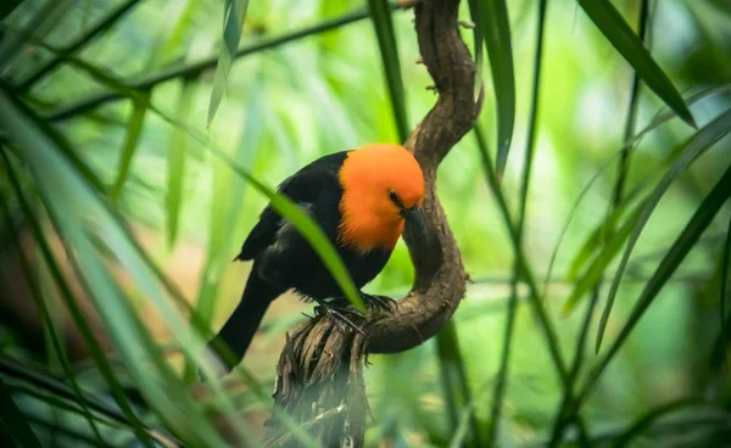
The blade of grass at (x=271, y=194): more than 1500 millimeters from the lens or not?
=> No
The thin stem at (x=523, y=261): more than 530 millimeters from the lens or not?
=> Yes
The surface at (x=249, y=130): more than 2000 millimeters from the lens or not?
=> No
The bird at (x=346, y=220): more than 1000 millimeters from the lens or not?
=> No
The surface at (x=294, y=72): more than 500 millimeters from the lens or not?
=> Yes
The surface at (x=319, y=364): more than 1000 millimeters from the lens or not?
=> No
The bird at (x=346, y=220) and the thin stem at (x=523, y=261): distance?
=> 216 millimeters
Estimate the distance from the camera to the surface at (x=435, y=286).
=> 898 millimeters
